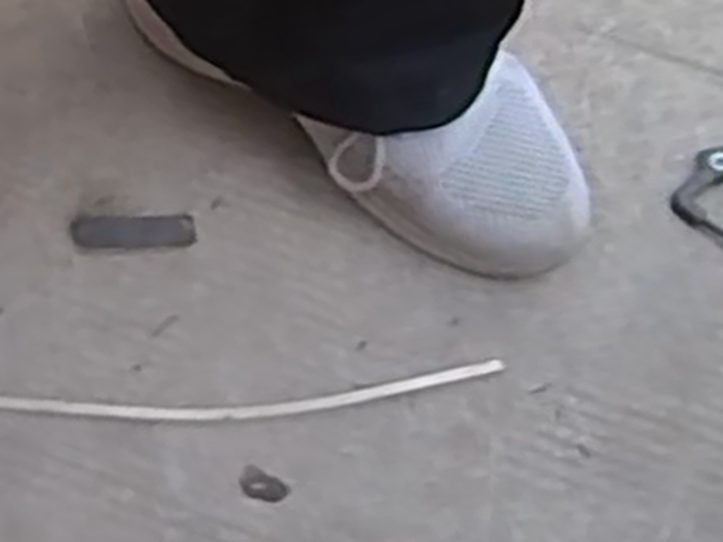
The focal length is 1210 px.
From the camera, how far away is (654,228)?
23.74 inches

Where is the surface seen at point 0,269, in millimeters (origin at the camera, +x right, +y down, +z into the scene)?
(-165, -1, 537)

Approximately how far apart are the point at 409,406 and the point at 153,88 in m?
0.19

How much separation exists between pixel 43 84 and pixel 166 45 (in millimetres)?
64

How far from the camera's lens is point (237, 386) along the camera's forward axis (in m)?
0.54

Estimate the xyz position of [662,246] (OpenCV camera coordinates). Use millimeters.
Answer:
(137, -12, 600)

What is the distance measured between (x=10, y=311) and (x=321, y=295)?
14.3 cm

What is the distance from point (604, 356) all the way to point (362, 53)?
0.637 ft

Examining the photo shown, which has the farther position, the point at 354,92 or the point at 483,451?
the point at 483,451

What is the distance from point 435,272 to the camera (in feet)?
1.89

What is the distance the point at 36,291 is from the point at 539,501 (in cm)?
24.1

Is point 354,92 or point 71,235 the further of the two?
point 71,235

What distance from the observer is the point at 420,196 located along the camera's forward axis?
0.55m

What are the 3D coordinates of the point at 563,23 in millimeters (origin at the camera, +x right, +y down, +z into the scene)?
(99, -126, 636)

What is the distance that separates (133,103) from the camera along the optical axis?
575 millimetres

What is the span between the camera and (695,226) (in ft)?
1.99

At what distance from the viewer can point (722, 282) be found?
23.48 inches

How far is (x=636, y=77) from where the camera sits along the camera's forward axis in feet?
2.05

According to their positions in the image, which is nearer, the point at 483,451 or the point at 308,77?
the point at 308,77

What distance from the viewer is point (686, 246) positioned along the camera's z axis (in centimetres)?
60.2

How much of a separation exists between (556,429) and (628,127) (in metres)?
0.15
